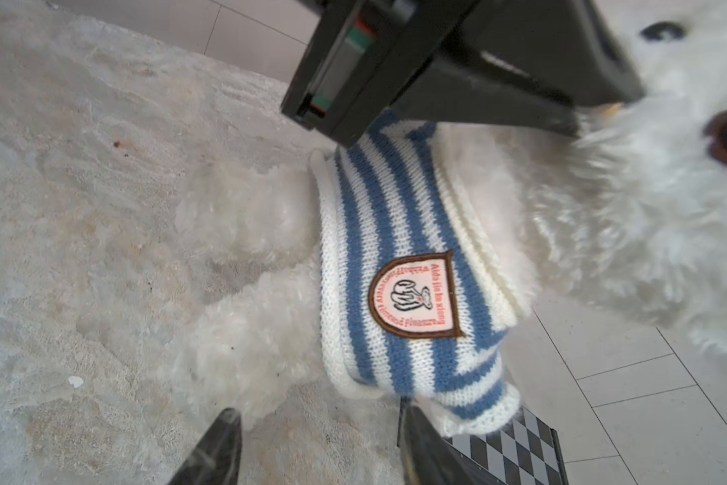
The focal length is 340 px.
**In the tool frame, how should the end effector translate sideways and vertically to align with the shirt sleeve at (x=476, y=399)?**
6.5 cm to the right, 2.7 cm down

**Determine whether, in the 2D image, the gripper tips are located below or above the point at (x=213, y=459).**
Above

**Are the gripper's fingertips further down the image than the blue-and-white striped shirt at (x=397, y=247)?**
Yes

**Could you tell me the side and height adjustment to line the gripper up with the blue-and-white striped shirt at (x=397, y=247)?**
3.5 cm to the right, 2.1 cm up

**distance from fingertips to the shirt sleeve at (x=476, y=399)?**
About 7.7 cm

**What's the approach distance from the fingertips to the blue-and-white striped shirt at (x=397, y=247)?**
About 5.7 cm

